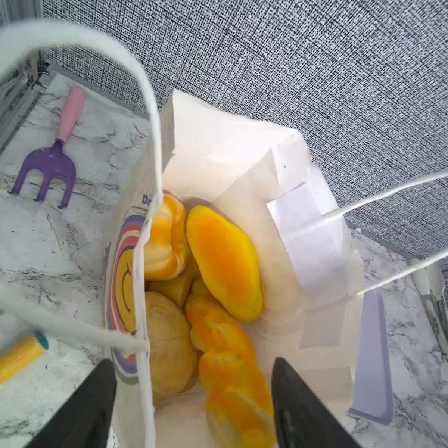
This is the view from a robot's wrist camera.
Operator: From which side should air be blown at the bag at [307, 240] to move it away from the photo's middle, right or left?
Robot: left
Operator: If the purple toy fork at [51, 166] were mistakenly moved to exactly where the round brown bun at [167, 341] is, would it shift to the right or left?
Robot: right
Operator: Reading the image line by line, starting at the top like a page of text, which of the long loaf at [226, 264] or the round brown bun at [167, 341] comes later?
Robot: the round brown bun
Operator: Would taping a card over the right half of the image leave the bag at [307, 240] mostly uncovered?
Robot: no
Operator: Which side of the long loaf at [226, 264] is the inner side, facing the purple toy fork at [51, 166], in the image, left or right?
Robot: left
